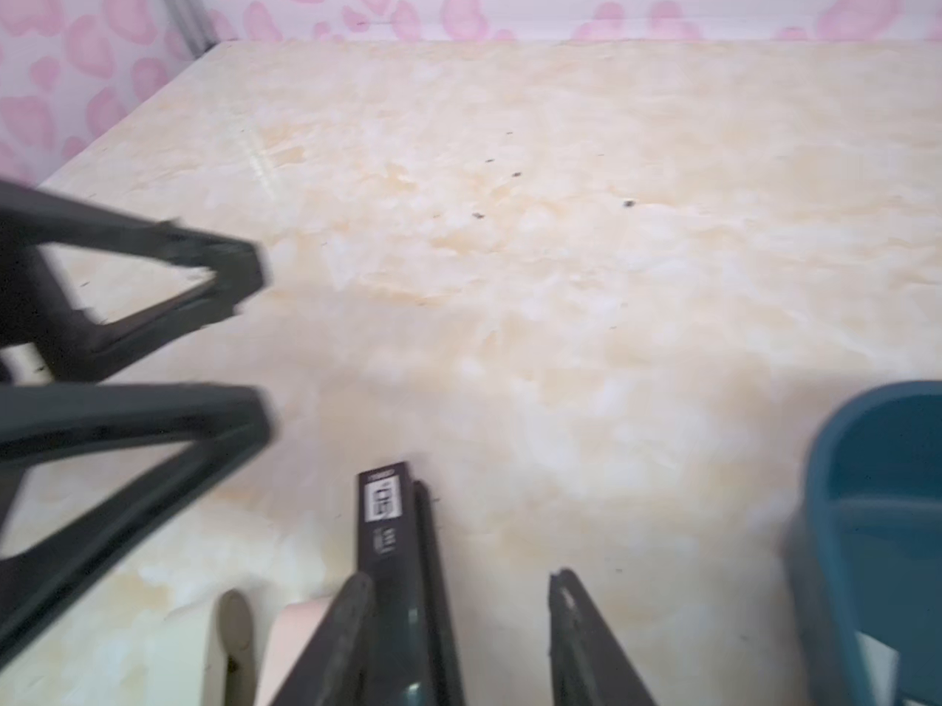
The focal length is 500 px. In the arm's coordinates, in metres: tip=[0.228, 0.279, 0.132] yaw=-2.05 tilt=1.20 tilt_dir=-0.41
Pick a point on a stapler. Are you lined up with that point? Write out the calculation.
Stapler: pixel (390, 564)
Where the gripper would land if it went straight down: (516, 691)
Gap right in the picture ≈ -0.041 m
Gap up in the picture ≈ 0.033 m
Picture right, in the arm's axes = (cos(yaw), sin(yaw)) = (cos(-2.05), sin(-2.05)) = (-0.461, -0.887)
Picture up, in the arm's axes = (-sin(yaw), cos(yaw)) = (0.887, -0.461)
Move = gap right × picture right + gap up × picture up = -0.041 × (-0.461, -0.887) + 0.033 × (0.887, -0.461) = (0.048, 0.021) m
Goal = tip + move = (0.228, 0.279) + (0.048, 0.021) = (0.276, 0.300) m
Length of the move = √(0.048² + 0.021²) = 0.052 m
Lined up (within 0.02 m)? 0.052 ≥ 0.02, so no
